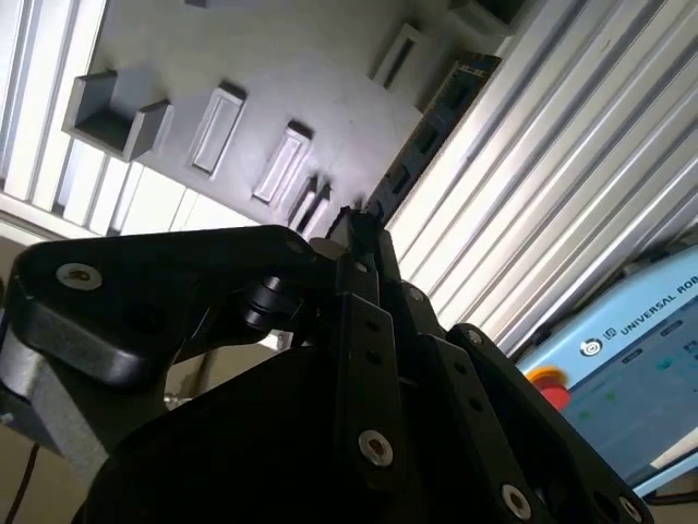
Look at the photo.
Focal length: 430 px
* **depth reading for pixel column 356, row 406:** 6.8 centimetres
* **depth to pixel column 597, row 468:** 8.2 centimetres
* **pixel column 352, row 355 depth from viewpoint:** 8.0 centimetres
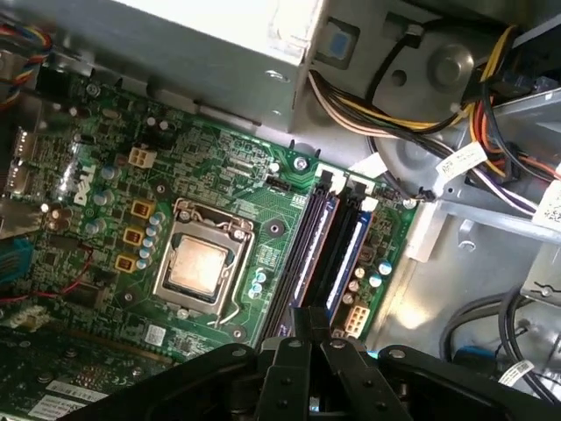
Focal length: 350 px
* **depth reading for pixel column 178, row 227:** 21.4 centimetres
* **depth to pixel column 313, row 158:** 21.3 centimetres
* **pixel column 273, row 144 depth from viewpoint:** 21.1 centimetres
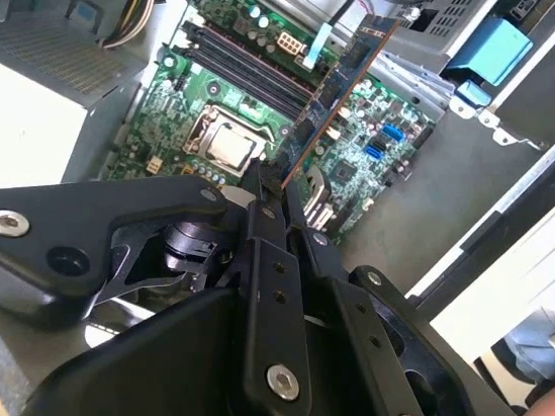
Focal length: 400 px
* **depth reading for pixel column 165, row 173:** 38.6 centimetres
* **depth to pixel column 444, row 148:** 35.8 centimetres
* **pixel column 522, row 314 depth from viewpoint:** 55.1 centimetres
